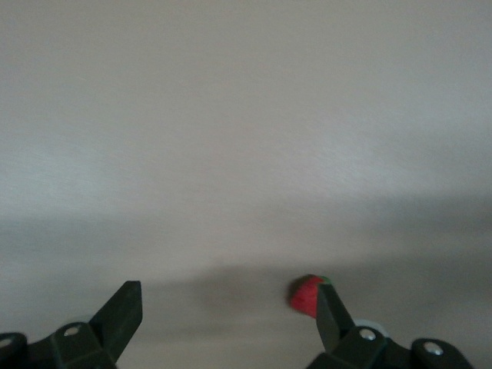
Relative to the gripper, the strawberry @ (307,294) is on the right.
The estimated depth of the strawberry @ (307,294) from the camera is 9.2 in.
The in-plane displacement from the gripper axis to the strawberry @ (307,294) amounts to 2.2 in to the right and 1.1 in down.
